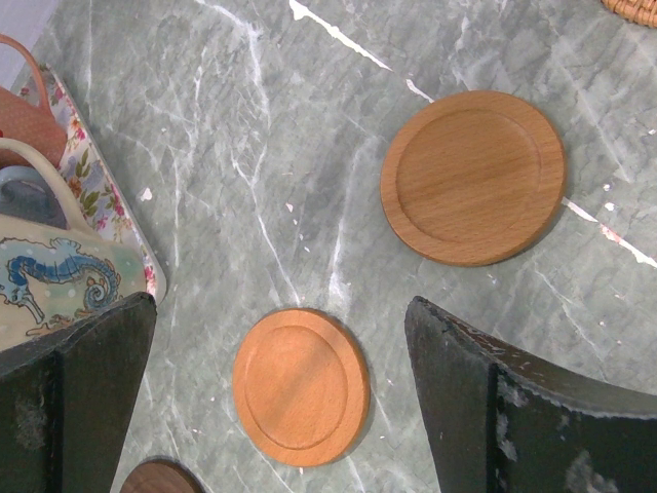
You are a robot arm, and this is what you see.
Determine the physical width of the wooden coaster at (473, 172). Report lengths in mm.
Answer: 88 millimeters
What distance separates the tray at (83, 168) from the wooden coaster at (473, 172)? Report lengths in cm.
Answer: 33.1 centimeters
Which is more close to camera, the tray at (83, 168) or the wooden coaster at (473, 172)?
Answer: The wooden coaster
